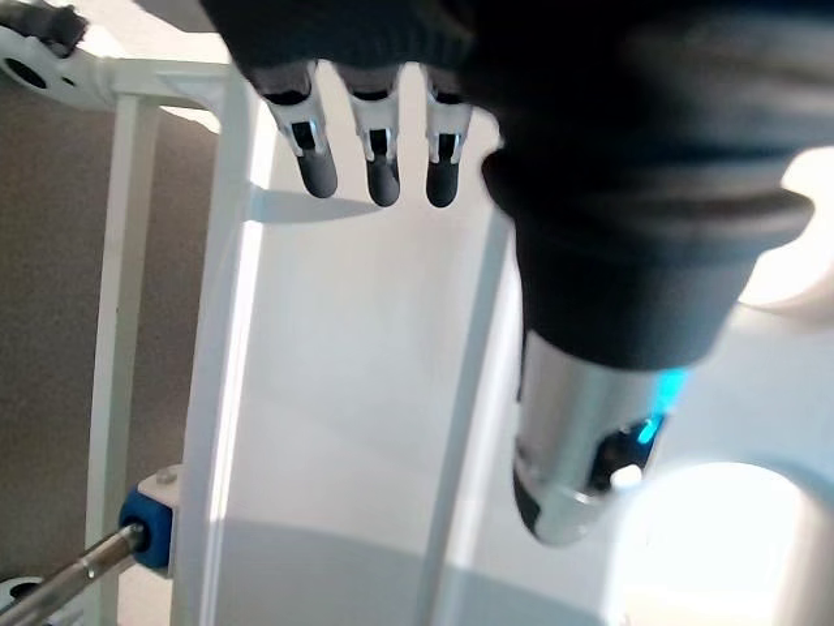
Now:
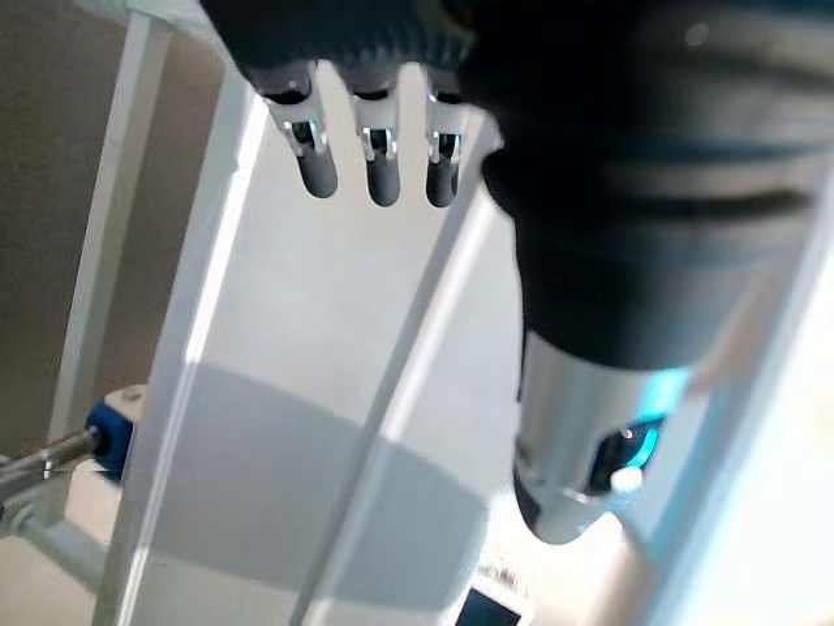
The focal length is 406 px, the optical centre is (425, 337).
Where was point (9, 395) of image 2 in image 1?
[38, 509]
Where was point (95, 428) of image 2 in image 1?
[133, 522]
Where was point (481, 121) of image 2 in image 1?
hidden
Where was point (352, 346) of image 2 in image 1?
[418, 359]
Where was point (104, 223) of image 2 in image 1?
[116, 308]
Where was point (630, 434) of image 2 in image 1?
on the gripper
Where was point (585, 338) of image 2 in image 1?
on the gripper
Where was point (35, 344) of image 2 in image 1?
[59, 450]
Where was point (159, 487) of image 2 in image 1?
[216, 575]
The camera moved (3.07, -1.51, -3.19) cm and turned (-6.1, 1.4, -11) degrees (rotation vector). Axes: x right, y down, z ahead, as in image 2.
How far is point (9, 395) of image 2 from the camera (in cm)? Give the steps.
Same point in image 1: (38, 509)
Lens distortion: small
Without the rotation = (38, 509) rotated by (6.1, -1.4, 11) degrees = (9, 388)
Parallax in y = 388 - 395 = -7 px, too small to triangulate
Depth ≈ 61.1 cm
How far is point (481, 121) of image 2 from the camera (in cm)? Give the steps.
Same point in image 1: hidden, so can't triangulate
Depth ≈ 17.8 cm
